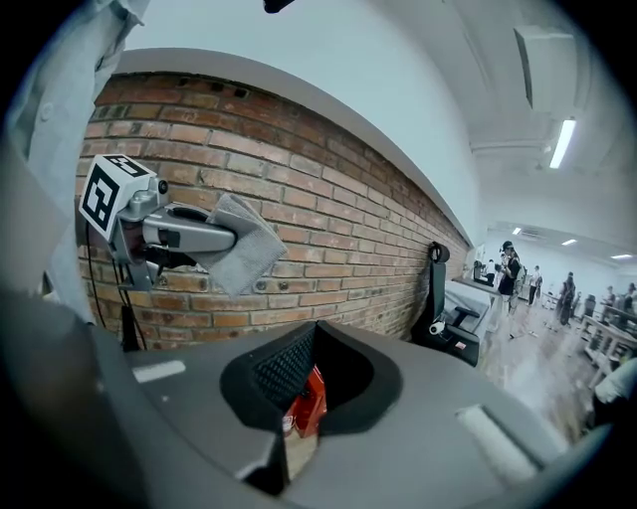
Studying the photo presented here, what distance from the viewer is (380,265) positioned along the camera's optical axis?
2.530 ft

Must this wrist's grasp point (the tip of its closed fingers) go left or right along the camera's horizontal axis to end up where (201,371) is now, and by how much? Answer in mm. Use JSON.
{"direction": "left", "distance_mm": 40}

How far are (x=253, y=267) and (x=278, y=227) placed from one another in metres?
0.300

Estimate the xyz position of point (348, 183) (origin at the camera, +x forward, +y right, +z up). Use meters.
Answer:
(0.571, 0.119, 0.267)

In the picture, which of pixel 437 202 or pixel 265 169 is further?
pixel 437 202

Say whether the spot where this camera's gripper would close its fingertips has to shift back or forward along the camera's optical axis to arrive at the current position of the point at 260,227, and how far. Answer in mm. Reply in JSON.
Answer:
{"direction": "forward", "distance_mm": 70}

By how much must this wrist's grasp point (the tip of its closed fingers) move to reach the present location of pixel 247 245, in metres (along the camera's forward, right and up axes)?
(0.070, -0.082, 0.059)

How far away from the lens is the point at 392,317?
98.3 centimetres

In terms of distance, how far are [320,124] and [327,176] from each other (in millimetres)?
202

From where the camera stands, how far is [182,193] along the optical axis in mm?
304

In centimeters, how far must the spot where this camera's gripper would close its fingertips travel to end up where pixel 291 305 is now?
46.7

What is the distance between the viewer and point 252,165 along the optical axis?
1.265ft

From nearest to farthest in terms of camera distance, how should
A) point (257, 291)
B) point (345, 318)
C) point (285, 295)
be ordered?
point (257, 291), point (285, 295), point (345, 318)

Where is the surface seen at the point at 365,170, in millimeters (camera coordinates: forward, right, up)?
(603, 205, 350)

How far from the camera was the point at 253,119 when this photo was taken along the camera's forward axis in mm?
351

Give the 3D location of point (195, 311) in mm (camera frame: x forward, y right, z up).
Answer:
(366, -378, -190)

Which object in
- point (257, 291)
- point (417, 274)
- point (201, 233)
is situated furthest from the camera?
point (417, 274)

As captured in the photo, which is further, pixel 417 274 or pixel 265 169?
pixel 417 274

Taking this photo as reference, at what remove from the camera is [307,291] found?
1.839 feet

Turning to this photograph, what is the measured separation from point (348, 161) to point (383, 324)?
100.9cm

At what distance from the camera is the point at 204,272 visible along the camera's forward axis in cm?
37.1

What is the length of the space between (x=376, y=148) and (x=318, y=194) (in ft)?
1.106

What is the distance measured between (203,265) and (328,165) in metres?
0.513

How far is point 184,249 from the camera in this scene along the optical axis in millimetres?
135

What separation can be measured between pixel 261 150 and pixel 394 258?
2.754ft

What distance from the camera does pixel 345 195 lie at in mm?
574

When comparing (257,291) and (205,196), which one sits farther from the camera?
(257,291)
